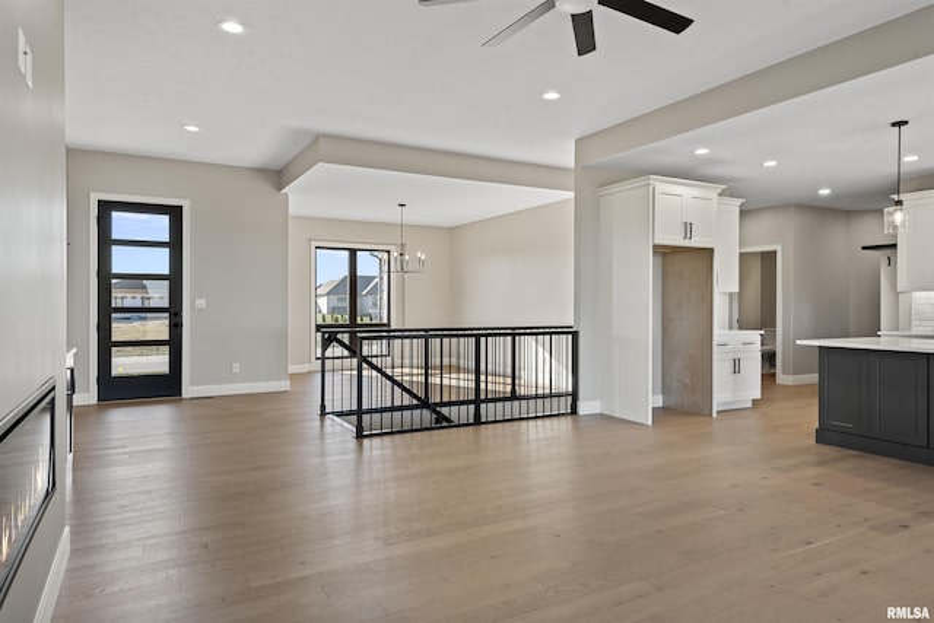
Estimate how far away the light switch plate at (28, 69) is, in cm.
187.4
